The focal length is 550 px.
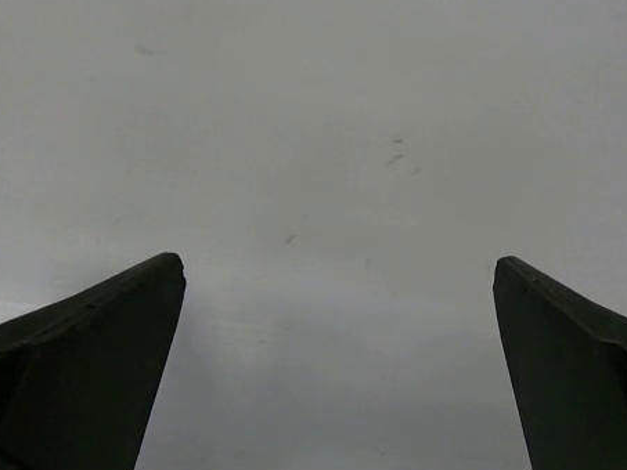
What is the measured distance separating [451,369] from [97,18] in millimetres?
302

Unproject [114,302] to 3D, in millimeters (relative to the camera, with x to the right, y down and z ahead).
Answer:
(-40, 13, 113)

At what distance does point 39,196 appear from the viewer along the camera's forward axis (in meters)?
0.317

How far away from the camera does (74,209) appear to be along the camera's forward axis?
31.5 cm

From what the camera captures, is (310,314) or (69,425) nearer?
(69,425)

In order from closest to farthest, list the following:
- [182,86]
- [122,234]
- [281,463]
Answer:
[281,463], [122,234], [182,86]

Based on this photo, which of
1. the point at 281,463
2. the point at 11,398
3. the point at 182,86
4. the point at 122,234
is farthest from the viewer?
the point at 182,86

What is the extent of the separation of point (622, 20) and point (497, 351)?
0.248 m

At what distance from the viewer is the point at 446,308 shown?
30.7 centimetres

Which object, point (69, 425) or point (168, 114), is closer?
point (69, 425)

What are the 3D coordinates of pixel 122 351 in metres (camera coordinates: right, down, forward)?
(-0.039, 0.024, 0.118)

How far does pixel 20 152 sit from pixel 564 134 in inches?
12.96

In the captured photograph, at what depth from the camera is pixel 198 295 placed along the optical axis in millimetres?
306

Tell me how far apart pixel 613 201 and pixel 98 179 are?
0.310 m

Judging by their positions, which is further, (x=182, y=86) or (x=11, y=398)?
(x=182, y=86)

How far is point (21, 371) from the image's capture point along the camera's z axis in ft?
0.276

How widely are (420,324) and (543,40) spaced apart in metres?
0.208

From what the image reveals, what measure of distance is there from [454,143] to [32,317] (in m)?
0.275

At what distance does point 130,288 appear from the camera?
0.394 feet

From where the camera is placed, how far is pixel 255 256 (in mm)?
311

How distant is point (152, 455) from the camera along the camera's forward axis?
28.8 cm

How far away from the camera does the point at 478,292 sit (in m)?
0.309

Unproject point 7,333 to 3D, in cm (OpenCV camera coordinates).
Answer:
(-5.1, 1.6, 9.5)
